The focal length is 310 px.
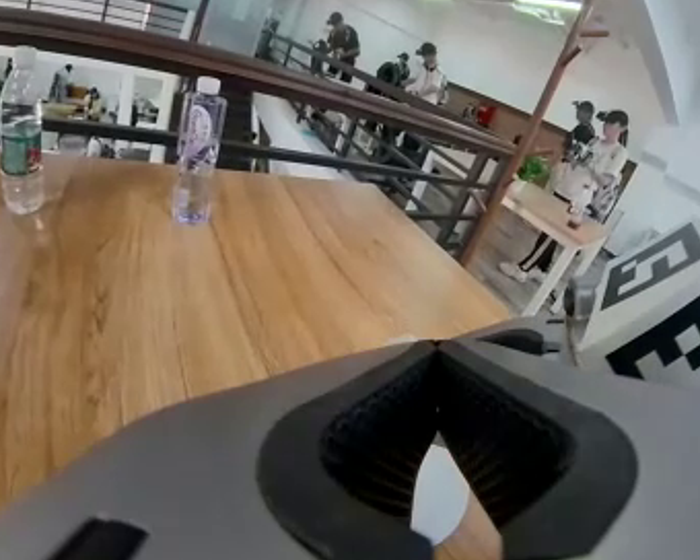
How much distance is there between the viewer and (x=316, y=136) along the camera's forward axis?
3.01 metres

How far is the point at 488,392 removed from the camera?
82 millimetres

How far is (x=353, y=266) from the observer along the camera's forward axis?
0.56 meters

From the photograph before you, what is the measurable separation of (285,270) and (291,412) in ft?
1.42

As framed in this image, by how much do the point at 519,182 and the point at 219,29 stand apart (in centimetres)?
536.7

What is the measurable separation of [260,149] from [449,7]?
5.61 meters

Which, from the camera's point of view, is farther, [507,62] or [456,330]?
[507,62]

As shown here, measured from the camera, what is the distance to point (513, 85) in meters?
3.59

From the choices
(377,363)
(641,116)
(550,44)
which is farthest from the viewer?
(550,44)

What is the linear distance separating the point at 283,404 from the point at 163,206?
21.42 inches

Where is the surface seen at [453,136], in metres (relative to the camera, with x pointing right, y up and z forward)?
(0.367, 0.516, 1.002)

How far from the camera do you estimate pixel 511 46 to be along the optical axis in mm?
3404

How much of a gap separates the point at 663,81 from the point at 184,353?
3.24 metres

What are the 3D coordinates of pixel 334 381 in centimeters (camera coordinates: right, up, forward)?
(-0.5, -2.9, 9.4)

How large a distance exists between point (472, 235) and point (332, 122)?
8.421 ft

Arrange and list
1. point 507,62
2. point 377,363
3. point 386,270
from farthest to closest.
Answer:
1. point 507,62
2. point 386,270
3. point 377,363

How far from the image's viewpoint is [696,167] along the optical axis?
1.95m

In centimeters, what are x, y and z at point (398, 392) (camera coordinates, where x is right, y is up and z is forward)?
(1.3, -3.4, 9.6)

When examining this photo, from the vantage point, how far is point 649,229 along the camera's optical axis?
8.563 feet

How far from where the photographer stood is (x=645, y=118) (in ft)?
7.55

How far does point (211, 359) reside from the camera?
358 millimetres

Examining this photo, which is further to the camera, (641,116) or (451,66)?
(451,66)

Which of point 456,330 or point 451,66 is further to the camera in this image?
point 451,66
